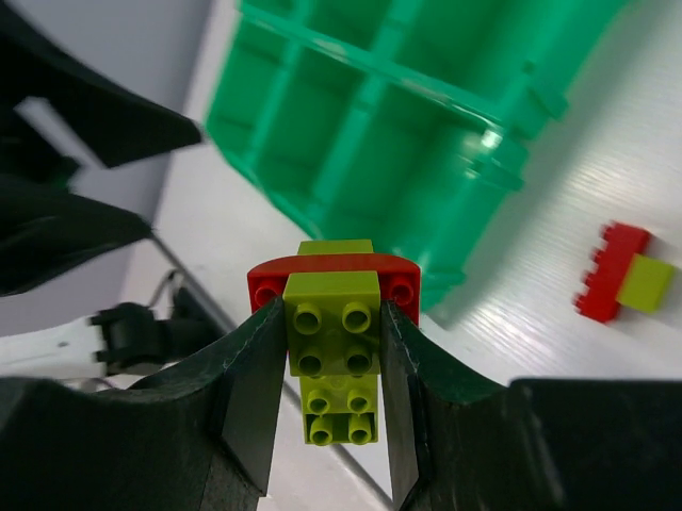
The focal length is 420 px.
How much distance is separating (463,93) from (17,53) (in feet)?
0.816

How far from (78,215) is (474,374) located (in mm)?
168

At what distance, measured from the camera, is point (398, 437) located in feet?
0.288

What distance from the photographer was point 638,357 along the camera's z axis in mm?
274

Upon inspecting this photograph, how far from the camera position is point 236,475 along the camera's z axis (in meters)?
0.080

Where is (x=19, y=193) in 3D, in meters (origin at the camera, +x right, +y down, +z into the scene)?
(-0.130, -0.024, 0.162)

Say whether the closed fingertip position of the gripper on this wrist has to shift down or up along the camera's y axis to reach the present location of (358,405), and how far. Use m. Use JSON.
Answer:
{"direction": "down", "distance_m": 0.041}

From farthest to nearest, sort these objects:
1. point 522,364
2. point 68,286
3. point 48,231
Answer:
point 68,286 → point 522,364 → point 48,231

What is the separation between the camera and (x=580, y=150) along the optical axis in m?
0.303

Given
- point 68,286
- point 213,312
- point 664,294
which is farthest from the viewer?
point 68,286

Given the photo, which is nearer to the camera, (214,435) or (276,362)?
(214,435)

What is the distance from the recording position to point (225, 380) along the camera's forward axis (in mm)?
76

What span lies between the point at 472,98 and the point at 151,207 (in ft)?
2.249

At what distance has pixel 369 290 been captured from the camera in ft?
0.448

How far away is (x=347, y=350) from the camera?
142 millimetres

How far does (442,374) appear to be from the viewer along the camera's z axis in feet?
0.263

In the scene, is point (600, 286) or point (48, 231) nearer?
point (48, 231)

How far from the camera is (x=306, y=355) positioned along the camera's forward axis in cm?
13.9

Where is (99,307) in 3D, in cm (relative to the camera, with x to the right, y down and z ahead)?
(-48.9, 10.5, 81.0)

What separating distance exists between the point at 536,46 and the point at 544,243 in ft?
0.462

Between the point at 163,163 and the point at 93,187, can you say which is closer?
the point at 93,187

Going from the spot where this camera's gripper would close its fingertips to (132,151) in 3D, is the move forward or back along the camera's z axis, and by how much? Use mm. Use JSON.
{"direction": "forward", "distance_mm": 93}

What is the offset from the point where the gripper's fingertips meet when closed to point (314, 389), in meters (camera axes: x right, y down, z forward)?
(-0.008, 0.035, 0.013)

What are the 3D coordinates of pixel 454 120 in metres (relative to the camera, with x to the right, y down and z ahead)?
(0.092, -0.117, 0.366)

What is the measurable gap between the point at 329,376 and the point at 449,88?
21.7 centimetres

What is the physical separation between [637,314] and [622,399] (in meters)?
0.299

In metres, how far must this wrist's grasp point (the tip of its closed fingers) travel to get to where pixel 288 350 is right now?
0.023
